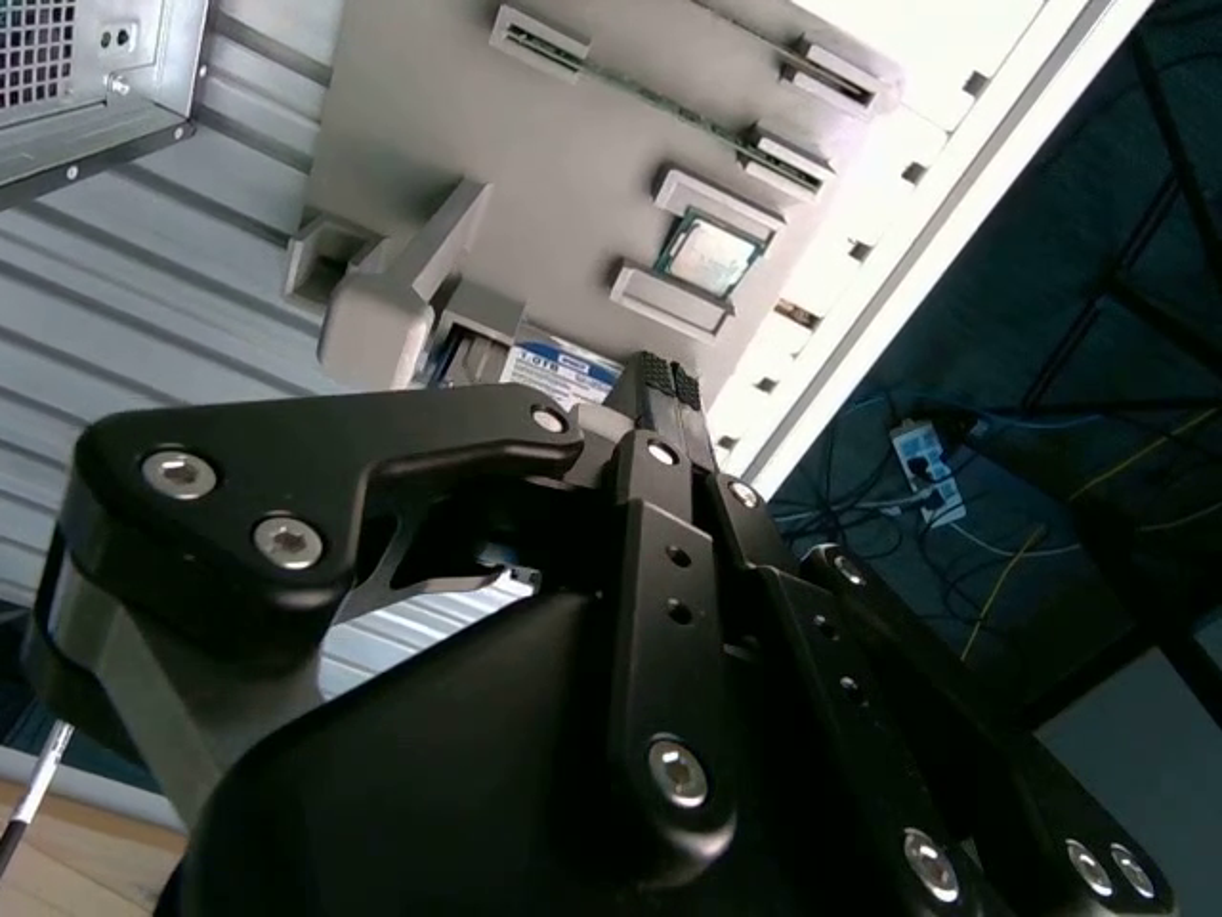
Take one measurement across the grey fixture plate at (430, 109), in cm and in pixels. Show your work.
True span ≈ 21.7 cm
Edge pixels: (334, 69), (775, 297)
Apparent span = √((775 − 334)² + (297 − 69)²) = 496 px
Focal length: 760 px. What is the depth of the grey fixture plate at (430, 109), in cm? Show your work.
Depth = focal length × true span / apparent span = 760 × 21.7 / 496 = 33.2 cm
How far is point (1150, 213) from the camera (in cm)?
109.0
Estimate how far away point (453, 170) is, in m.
0.33
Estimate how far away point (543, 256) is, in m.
0.35
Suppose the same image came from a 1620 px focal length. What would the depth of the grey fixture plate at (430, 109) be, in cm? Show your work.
Depth = focal length × true span / apparent span = 1620 × 21.7 / 496 = 70.9 cm
